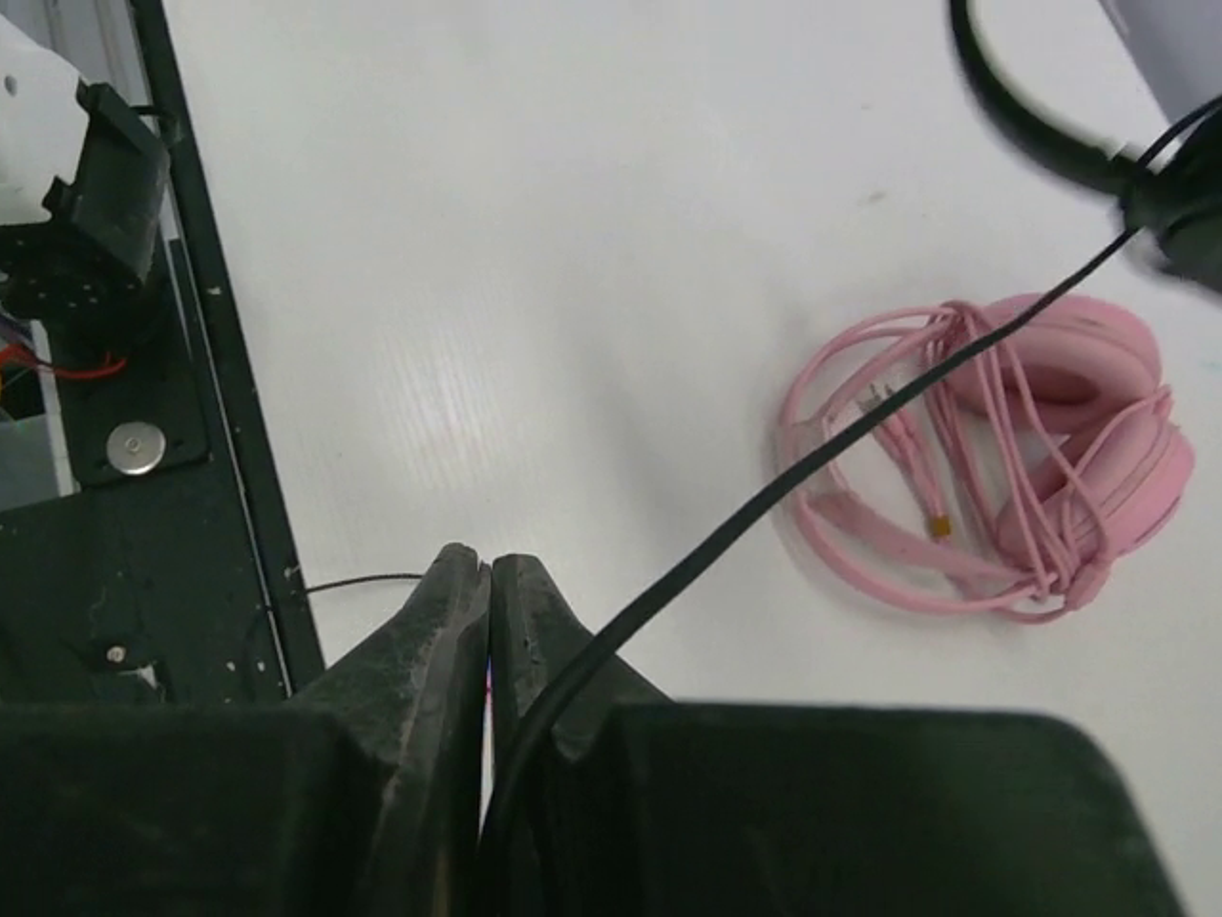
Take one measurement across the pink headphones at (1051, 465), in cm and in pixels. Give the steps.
Physical span ≈ 19.3 cm
Opposite edges: (871, 595), (1163, 386)
Apparent span = √((1163 - 871)² + (595 - 386)²) = 359 px
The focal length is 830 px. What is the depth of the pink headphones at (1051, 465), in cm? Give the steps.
Depth = focal length · physical span / apparent span = 830 · 19.3 / 359 = 44.6 cm
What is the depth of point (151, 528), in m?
0.43
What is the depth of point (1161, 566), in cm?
51.4
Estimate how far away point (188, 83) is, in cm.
51.3
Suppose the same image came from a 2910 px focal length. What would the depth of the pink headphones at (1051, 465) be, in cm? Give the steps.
Depth = focal length · physical span / apparent span = 2910 · 19.3 / 359 = 156.4 cm
